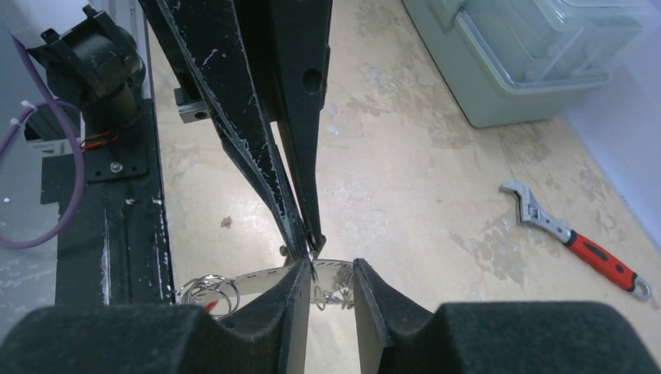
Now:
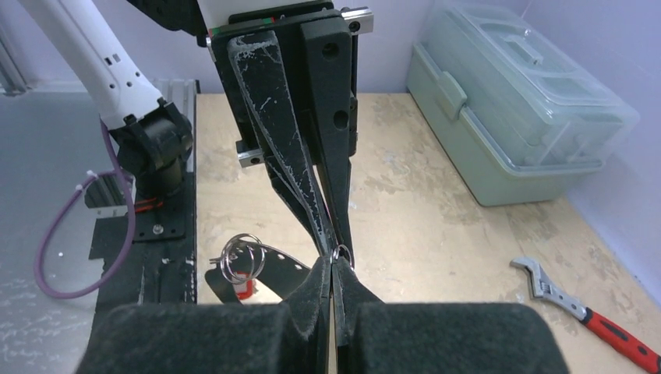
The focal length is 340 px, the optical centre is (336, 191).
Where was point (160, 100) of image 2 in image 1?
[88, 10]
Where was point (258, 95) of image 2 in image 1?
moved
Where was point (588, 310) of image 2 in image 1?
[572, 233]
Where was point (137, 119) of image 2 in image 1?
[60, 36]
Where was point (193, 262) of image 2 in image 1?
[161, 202]
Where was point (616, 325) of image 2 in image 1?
[598, 246]
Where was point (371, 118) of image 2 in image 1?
[354, 28]
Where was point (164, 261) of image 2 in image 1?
[128, 201]
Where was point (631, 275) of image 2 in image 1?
[619, 195]
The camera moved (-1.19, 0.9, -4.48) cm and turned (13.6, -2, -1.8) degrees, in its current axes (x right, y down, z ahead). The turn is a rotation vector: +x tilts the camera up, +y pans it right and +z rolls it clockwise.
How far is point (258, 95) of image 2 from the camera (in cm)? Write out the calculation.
Same point in image 1: it moved, so can't triangulate
Depth by eye ≈ 14.9 cm
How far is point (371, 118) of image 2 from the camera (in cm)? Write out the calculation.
Same point in image 1: (354, 28)
Lens distortion: small
Without the rotation = (354, 28) rotated by (-13.6, 2, 1.8) degrees = (368, 119)
Disparity in x = 368 − 371 = -3 px, too small to triangulate
Depth by eye ≈ 74.6 cm
